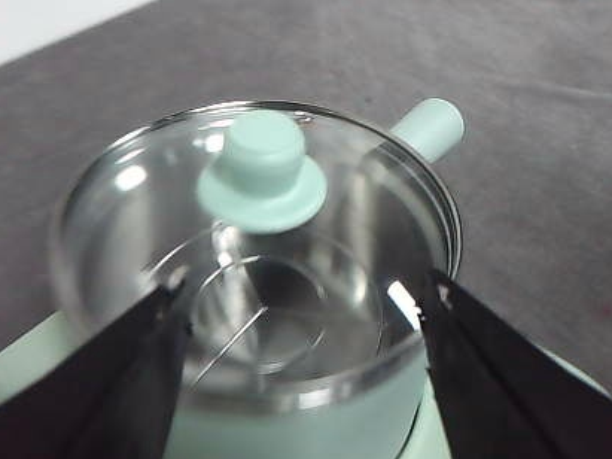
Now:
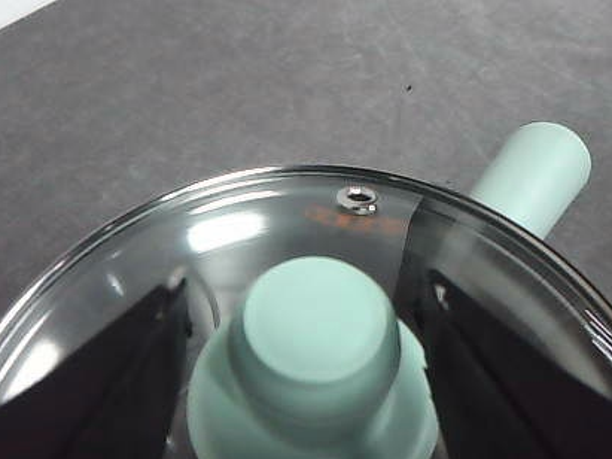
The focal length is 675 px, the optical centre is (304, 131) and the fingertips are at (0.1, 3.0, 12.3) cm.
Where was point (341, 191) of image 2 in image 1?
[292, 113]
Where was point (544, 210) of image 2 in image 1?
[426, 147]
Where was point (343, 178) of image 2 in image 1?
[295, 109]
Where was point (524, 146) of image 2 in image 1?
[421, 110]
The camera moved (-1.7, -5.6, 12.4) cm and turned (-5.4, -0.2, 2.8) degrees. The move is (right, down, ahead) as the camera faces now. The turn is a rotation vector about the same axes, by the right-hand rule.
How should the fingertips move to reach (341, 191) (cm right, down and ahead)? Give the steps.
Match in image 1: (292, 113)
Lens distortion: small
With the camera's turn undone = (292, 113) rotated by (5.4, 0.2, -2.8) degrees = (292, 50)
Shift in y = 50 − 191 = -141 px
Pixels from centre = 50 − 131 = -81 px
Depth = (focal length × move down − pixels from centre × move ahead) / shift = (675 × (-5.6) − (-81) × 12.4) / (-141) = (-3780 − (-1004.4)) / (-141) = -2775.6 / (-141) = 19.7 cm
Right of the camera = (x − centre x) × depth / focal length = (341 − 304) × 19.7 / 675 = 1.1 cm
Down from the camera = (y − centre y) × depth / focal length = (191 − 131) × 19.7 / 675 = 1.8 cm
Offset = (right, down, depth) − fingertips = (1.1, 1.8, 19.7) − (0.1, 3.0, 12.3) = (1.0, -1.2, 7.4) cm
Between the fingers? no
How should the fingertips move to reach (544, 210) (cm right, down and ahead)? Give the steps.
Match in image 1: (426, 147)
Lens distortion: small
With the camera's turn undone = (426, 147) rotated by (5.4, 0.2, -2.8) degrees = (428, 77)
Shift in y = 77 − 210 = -133 px
Pixels from centre = 77 − 131 = -54 px
Depth = (focal length × move down − pixels from centre × move ahead) / shift = (675 × (-5.6) − (-54) × 12.4) / (-133) = (-3780 − (-669.6)) / (-133) = -3110.4 / (-133) = 23.4 cm
Right of the camera = (x − centre x) × depth / focal length = (544 − 304) × 23.4 / 675 = 8.3 cm
Down from the camera = (y − centre y) × depth / focal length = (210 − 131) × 23.4 / 675 = 2.7 cm
Offset = (right, down, depth) − fingertips = (8.3, 2.7, 23.4) − (0.1, 3.0, 12.3) = (8.2, -0.3, 11.1) cm
Between the fingers? no
